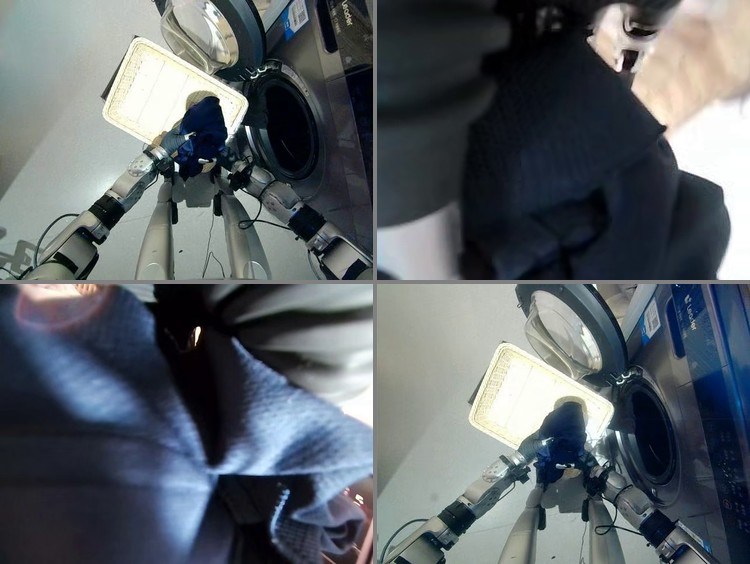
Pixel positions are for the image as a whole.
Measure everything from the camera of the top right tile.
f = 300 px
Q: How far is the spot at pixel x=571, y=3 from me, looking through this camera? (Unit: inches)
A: 3.5 in, roughly.
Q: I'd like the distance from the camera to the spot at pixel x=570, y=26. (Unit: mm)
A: Around 98 mm.
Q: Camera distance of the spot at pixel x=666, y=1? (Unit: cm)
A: 9.9 cm, roughly.
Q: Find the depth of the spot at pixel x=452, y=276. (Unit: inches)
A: It's roughly 3.1 in from the lens.
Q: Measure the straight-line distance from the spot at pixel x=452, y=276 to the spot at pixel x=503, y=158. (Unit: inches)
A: Looks like 1.5 in.
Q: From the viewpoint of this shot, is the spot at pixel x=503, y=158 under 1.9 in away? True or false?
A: false
